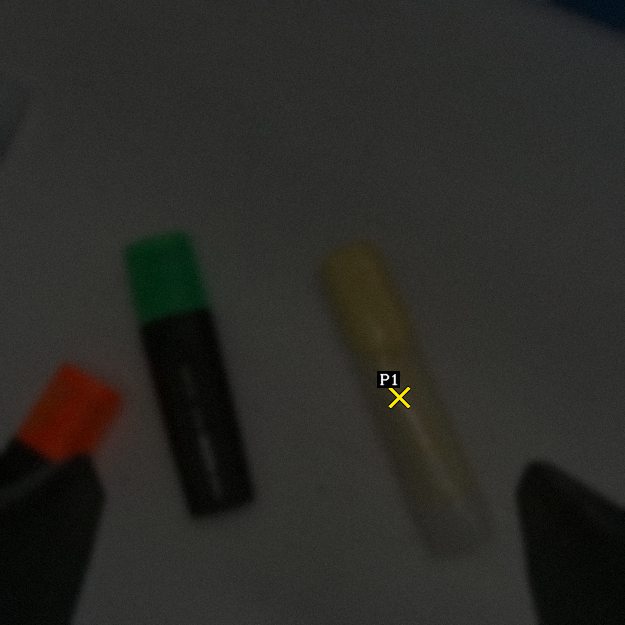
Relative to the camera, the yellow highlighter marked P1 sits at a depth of 28 centimetres.
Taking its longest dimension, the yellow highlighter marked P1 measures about 12 centimetres.
